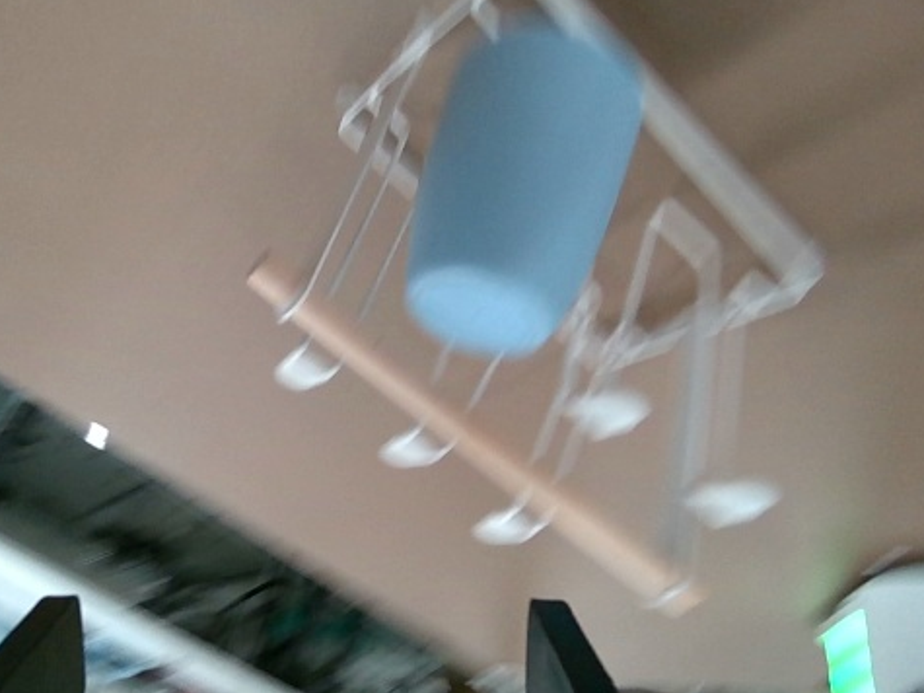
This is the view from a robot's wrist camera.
How far away from the fingertips is the wooden rod (mm)? Roughly is fine. Answer: 223 mm
